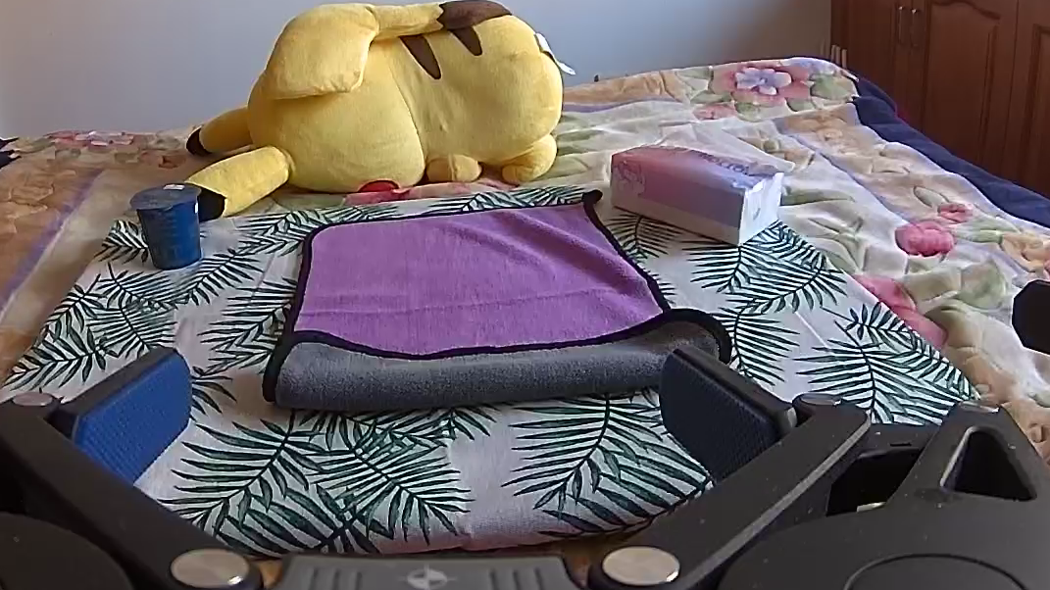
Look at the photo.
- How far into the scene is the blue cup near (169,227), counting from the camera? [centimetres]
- around 64.3 cm
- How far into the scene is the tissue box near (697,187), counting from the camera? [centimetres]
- around 65.1 cm
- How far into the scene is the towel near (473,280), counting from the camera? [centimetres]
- around 60.0 cm
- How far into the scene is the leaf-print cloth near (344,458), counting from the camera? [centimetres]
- around 40.3 cm
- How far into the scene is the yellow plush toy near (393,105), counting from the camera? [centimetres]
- around 86.3 cm
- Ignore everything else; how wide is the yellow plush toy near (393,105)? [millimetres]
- around 220 mm
